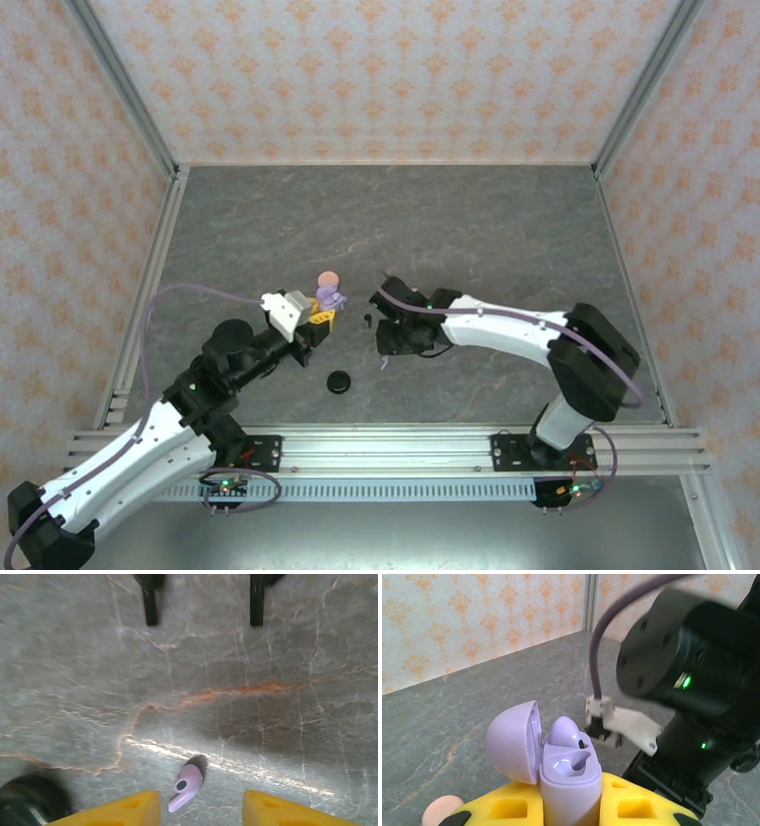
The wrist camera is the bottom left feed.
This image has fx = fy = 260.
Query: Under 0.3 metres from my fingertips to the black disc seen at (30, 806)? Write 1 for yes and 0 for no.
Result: 1
